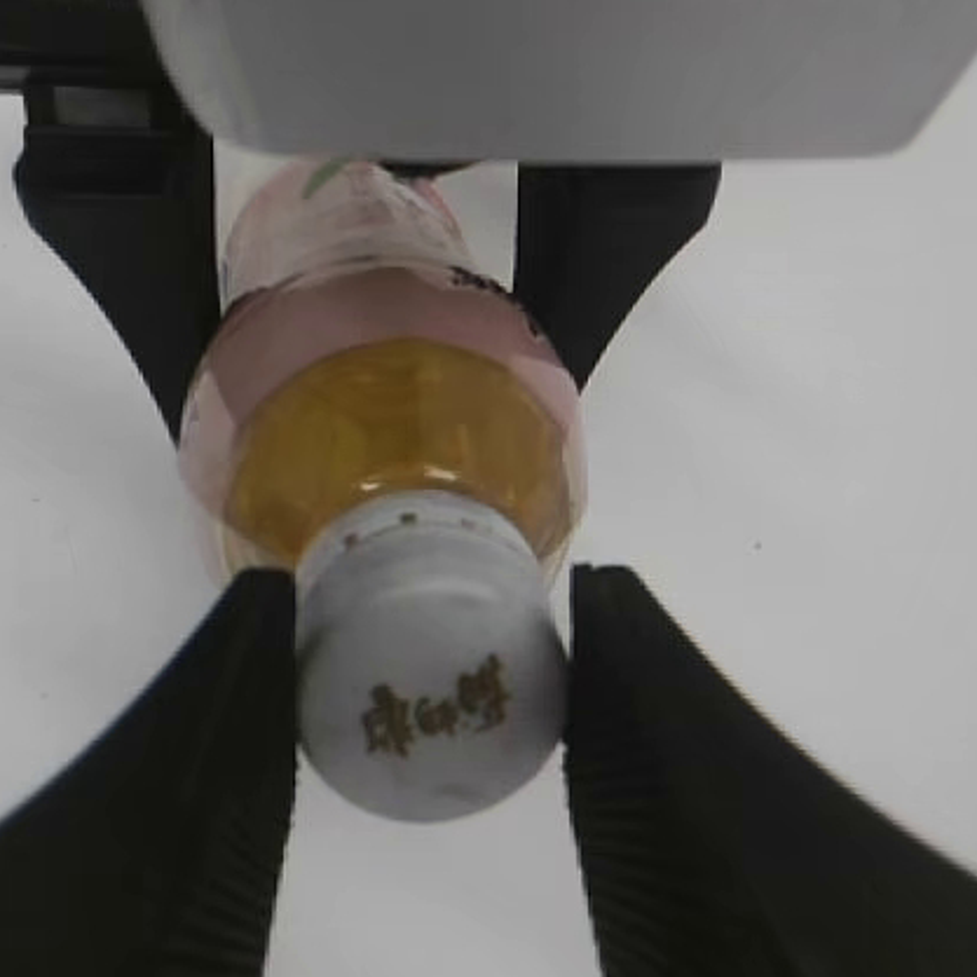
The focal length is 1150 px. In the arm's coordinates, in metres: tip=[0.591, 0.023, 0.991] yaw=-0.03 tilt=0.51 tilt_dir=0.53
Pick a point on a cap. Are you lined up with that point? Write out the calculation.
Cap: pixel (432, 685)
Spot straight below the gripper: (437, 660)
Error right in the image ≈ -0.005 m
Error up in the image ≈ 0.001 m
Image right, in the arm's axes = (cos(yaw), sin(yaw)) = (cos(-0.03), sin(-0.03)) = (1.000, -0.030)
Image up, in the arm's axes = (-sin(yaw), cos(yaw)) = (0.030, 1.000)
Move = error right * image right + error up * image up = -0.005 * (1.000, -0.030) + 0.001 * (0.030, 1.000) = (-0.005, 0.001) m
Goal = tip + move = (0.591, 0.023) + (-0.005, 0.001) = (0.586, 0.024) m
Length of the move = sqrt((-0.005)^2 + 0.001^2) = 0.005 m
Lined up (within 0.02 m)? 0.005 < 0.02, so yes
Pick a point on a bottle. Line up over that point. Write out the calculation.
Bottle: pixel (385, 427)
Spot straight below the gripper: (437, 660)
Error right in the image ≈ 0.001 m
Error up in the image ≈ 0.022 m
Image right, in the arm's axes = (cos(yaw), sin(yaw)) = (cos(-0.03), sin(-0.03)) = (1.000, -0.030)
Image up, in the arm's axes = (-sin(yaw), cos(yaw)) = (0.030, 1.000)
Move = error right * image right + error up * image up = 0.001 * (1.000, -0.030) + 0.022 * (0.030, 1.000) = (0.002, 0.022) m
Goal = tip + move = (0.591, 0.023) + (0.002, 0.022) = (0.593, 0.045) m
Length of the move = sqrt(0.002^2 + 0.022^2) = 0.022 m
Lined up before the move (within 0.02 m)? 0.022 >= 0.02, so no
